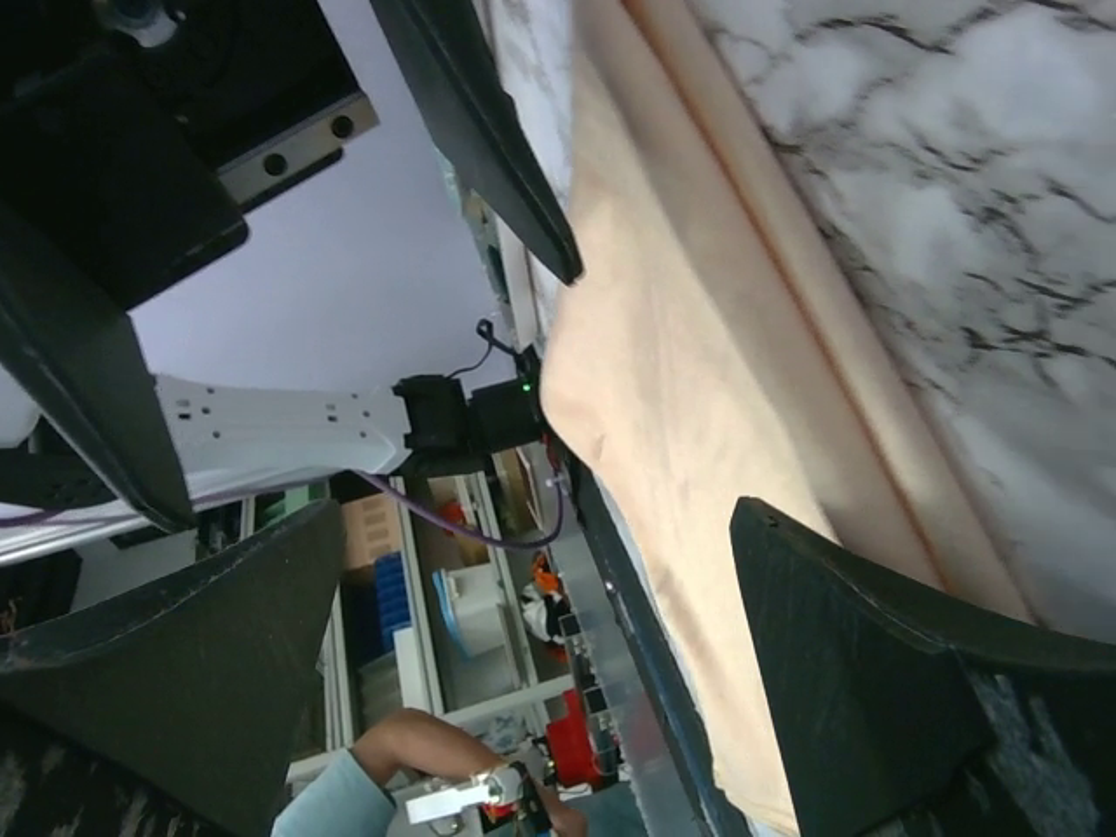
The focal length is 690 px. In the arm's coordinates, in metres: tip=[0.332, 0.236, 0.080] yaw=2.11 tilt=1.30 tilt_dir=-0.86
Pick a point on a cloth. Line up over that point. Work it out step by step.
Cloth: pixel (700, 384)
Going straight down, the gripper lands at: (803, 439)
Error right in the picture ≈ -0.043 m
Error up in the picture ≈ -0.036 m (measured parallel to the ground, though from here the point appears above the landing spot)
Picture right, in the arm's axes = (cos(yaw), sin(yaw)) = (cos(2.11), sin(2.11)) = (-0.513, 0.858)
Picture up, in the arm's axes = (-sin(yaw), cos(yaw)) = (-0.858, -0.513)
Move = error right × picture right + error up × picture up = -0.043 × (-0.513, 0.858) + (-0.036) × (-0.858, -0.513) = (0.053, -0.018) m
Goal = tip + move = (0.332, 0.236) + (0.053, -0.018) = (0.385, 0.218) m
Distance to move = √(0.053² + (-0.018)²) = 0.056 m
Lined up before the move (within 0.02 m)? 0.056 ≥ 0.02, so no
